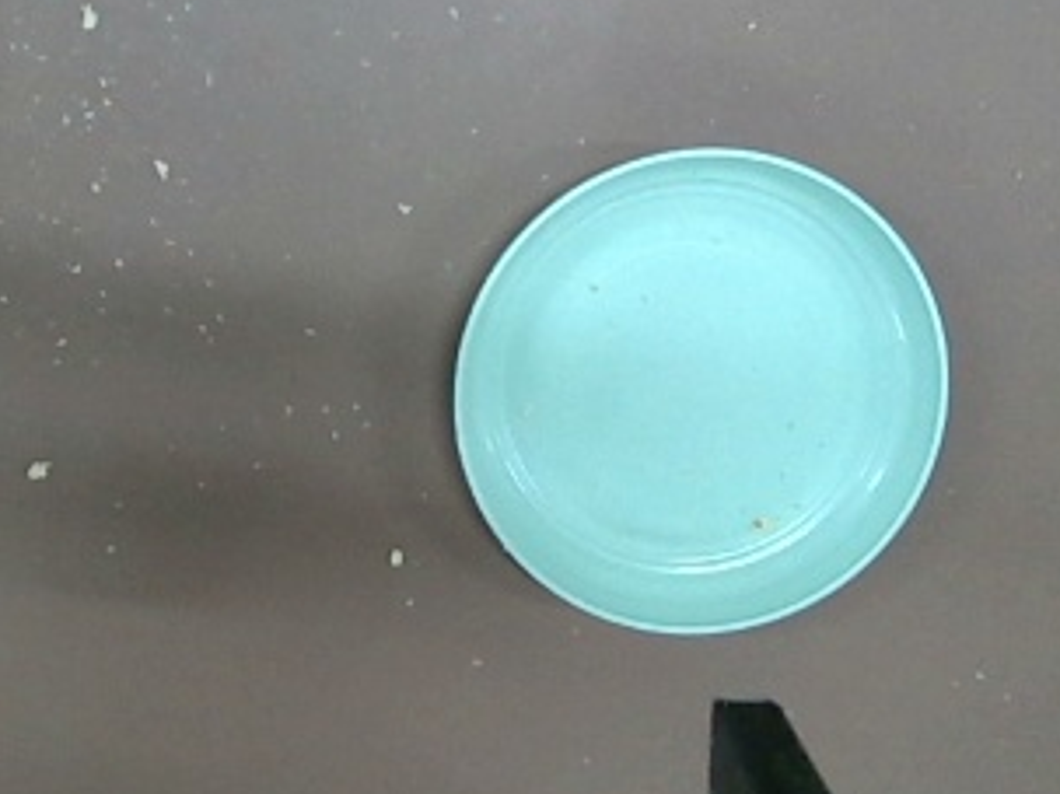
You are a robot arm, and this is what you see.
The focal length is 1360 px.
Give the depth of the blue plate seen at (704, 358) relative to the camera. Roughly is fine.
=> The blue plate seen at (704, 358) sits about 55 cm away.
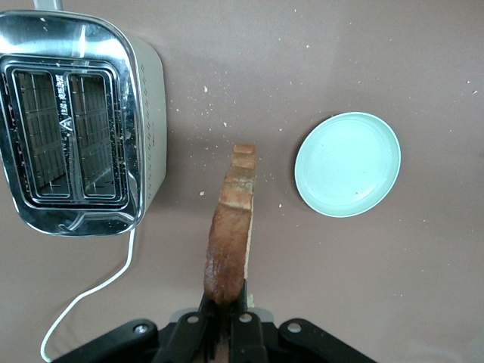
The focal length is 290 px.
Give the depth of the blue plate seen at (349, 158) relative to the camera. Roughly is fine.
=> The blue plate seen at (349, 158) sits about 54 cm away.
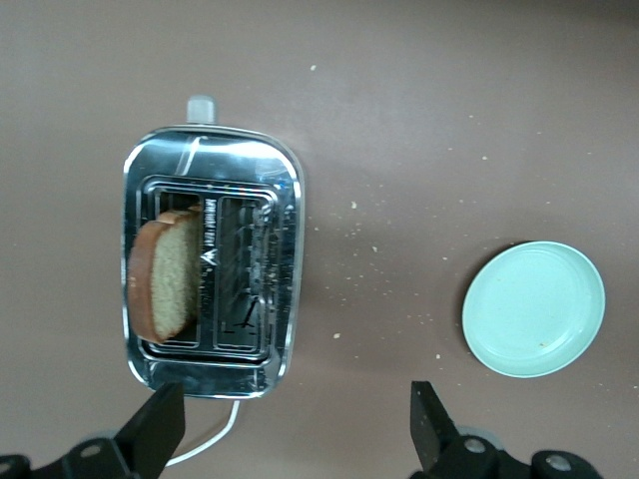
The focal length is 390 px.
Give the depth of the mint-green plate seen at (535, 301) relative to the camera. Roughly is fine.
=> The mint-green plate seen at (535, 301) sits about 54 cm away.
